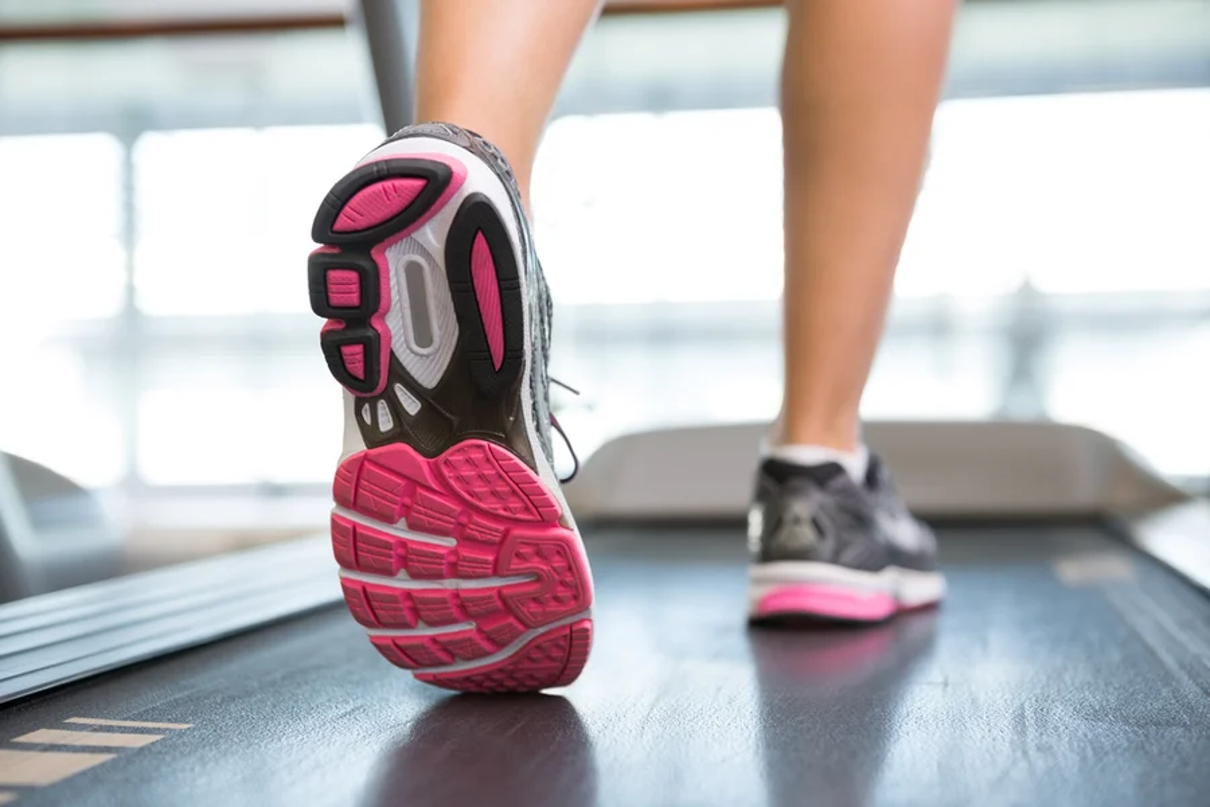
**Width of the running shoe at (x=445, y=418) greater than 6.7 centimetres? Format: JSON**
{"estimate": true}

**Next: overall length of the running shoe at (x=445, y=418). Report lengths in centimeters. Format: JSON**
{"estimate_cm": 25.0}

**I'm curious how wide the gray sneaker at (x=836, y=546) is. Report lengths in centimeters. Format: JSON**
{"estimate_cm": 10.2}

